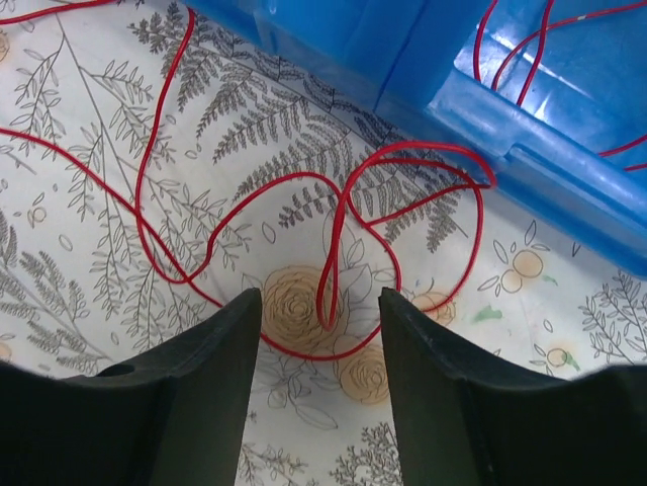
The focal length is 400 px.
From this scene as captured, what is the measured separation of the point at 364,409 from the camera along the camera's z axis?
0.17 metres

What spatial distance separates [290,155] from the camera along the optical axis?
0.17 metres

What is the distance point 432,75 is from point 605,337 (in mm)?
142

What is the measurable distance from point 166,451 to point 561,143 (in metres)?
0.12

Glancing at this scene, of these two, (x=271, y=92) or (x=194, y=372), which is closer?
(x=194, y=372)

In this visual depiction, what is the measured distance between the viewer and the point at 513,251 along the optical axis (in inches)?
6.55

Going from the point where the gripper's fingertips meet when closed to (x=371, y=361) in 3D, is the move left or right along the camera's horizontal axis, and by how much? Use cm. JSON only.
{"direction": "right", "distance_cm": 2.2}

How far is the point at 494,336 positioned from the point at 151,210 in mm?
157

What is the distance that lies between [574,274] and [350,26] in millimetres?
136

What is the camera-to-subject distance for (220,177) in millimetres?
168

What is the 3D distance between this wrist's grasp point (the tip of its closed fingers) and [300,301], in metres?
0.02

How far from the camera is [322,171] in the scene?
16.6 cm

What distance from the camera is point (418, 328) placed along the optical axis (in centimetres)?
10.3

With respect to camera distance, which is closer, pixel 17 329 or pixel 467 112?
pixel 467 112

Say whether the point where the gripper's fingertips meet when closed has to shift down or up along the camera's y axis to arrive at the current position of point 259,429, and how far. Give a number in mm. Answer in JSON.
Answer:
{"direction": "down", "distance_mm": 63}

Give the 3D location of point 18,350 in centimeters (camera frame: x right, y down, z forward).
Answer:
(-13.8, 4.7, 17.8)

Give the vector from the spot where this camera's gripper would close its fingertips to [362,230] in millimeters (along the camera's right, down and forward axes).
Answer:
(18, -26, 18)

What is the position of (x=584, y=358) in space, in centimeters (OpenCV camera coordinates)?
(11.3, 4.8, 16.9)

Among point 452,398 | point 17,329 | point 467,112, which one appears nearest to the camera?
point 452,398

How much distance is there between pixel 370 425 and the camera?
176 mm

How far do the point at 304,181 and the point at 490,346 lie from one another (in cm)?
10.6

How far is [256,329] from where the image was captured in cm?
13.7

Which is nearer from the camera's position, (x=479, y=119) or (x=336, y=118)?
(x=479, y=119)

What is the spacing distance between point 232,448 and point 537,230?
14.2 centimetres

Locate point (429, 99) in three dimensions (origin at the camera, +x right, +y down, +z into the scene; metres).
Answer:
(0.028, -0.039, 0.106)

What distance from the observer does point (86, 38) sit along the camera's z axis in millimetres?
164

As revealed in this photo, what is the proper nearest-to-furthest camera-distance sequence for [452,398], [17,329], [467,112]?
1. [452,398]
2. [467,112]
3. [17,329]
